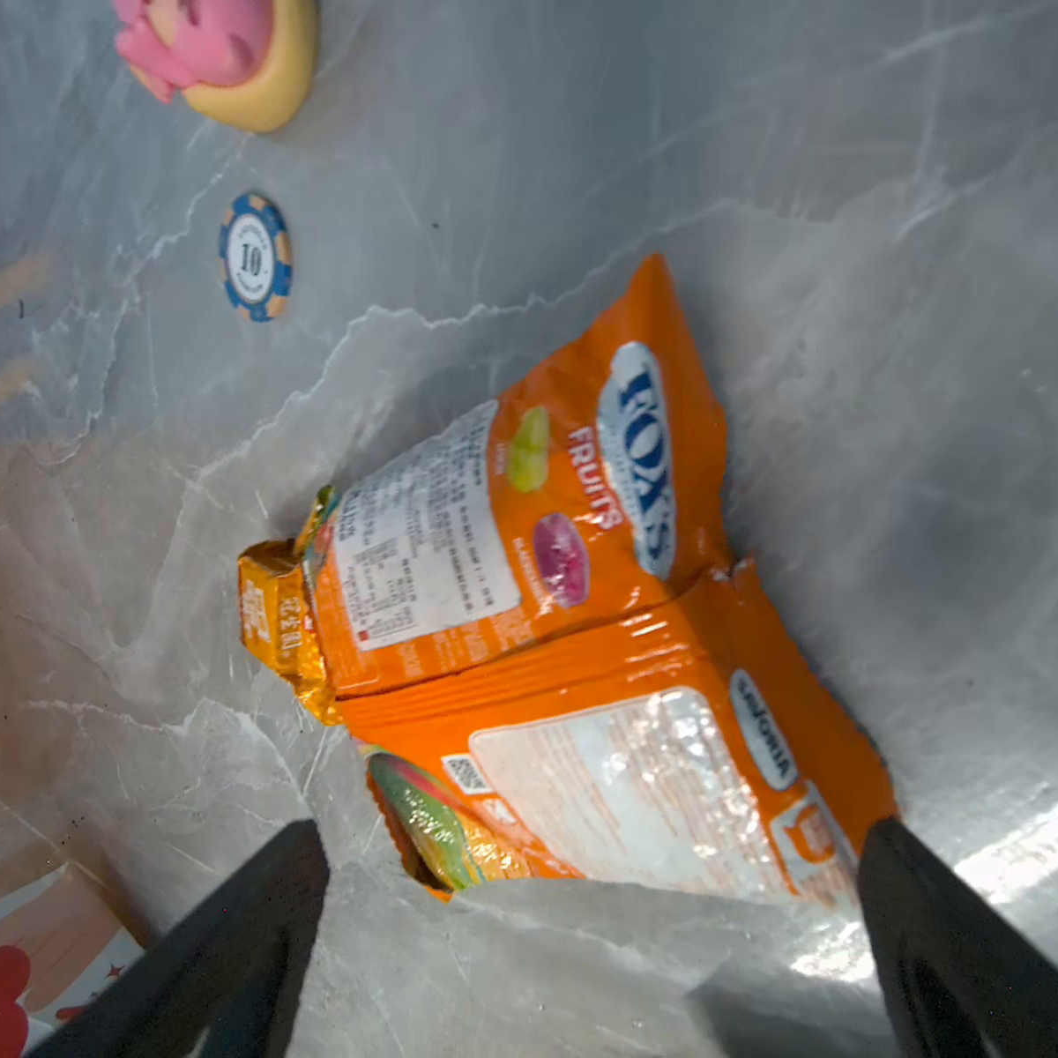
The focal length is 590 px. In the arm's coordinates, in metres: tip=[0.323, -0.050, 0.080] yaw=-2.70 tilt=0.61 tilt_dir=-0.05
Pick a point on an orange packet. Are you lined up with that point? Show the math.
Orange packet: at (569, 642)
Where the gripper would land if lowered vertically: (664, 750)
Offset right in the image ≈ -0.021 m
Offset up in the image ≈ 0.018 m
Image right, in the arm's axes = (cos(yaw), sin(yaw)) = (cos(-2.70), sin(-2.70)) = (-0.904, -0.427)
Image up, in the arm's axes = (-sin(yaw), cos(yaw)) = (0.427, -0.904)
Move = offset right × image right + offset up × image up = -0.021 × (-0.904, -0.427) + 0.018 × (0.427, -0.904) = (0.027, -0.007) m
New position = tip + move = (0.323, -0.050) + (0.027, -0.007) = (0.350, -0.057) m
Distance to move = √(0.027² + (-0.007)²) = 0.028 m
Lined up (within 0.02 m)? 0.028 ≥ 0.02, so no
